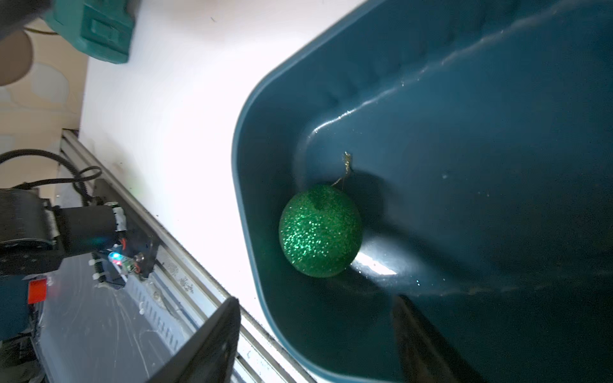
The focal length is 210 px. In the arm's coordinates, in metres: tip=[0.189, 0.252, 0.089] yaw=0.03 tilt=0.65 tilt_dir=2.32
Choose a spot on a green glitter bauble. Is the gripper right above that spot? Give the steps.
Green glitter bauble: pixel (320, 224)
Spot straight below the gripper: (349, 269)
Gap right in the picture: about -0.015 m
Gap up in the picture: about 0.028 m
Picture right, in the arm's axes = (cos(yaw), sin(yaw)) = (cos(0.03), sin(0.03)) = (1.000, 0.030)
Picture up, in the arm's axes = (-sin(yaw), cos(yaw)) = (-0.030, 1.000)
Move = gap right * picture right + gap up * picture up = -0.015 * (1.000, 0.030) + 0.028 * (-0.030, 1.000) = (-0.016, 0.028) m
Target = tip + move = (0.189, 0.252) + (-0.016, 0.028) = (0.173, 0.280) m
Length of the move = sqrt((-0.016)^2 + 0.028^2) = 0.032 m
Lined up (within 0.02 m)? 0.032 >= 0.02, so no
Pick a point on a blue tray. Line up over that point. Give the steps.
Blue tray: pixel (463, 94)
Spot straight below the gripper: (349, 269)
Gap right in the picture: about 0.066 m
Gap up in the picture: about 0.107 m
Picture right, in the arm's axes = (cos(yaw), sin(yaw)) = (cos(0.03), sin(0.03)) = (1.000, 0.030)
Picture up, in the arm's axes = (-sin(yaw), cos(yaw)) = (-0.030, 1.000)
Move = gap right * picture right + gap up * picture up = 0.066 * (1.000, 0.030) + 0.107 * (-0.030, 1.000) = (0.063, 0.109) m
Target = tip + move = (0.189, 0.252) + (0.063, 0.109) = (0.252, 0.361) m
Length of the move = sqrt(0.063^2 + 0.109^2) = 0.126 m
Lined up before moving (within 0.02 m)? 0.126 >= 0.02, so no
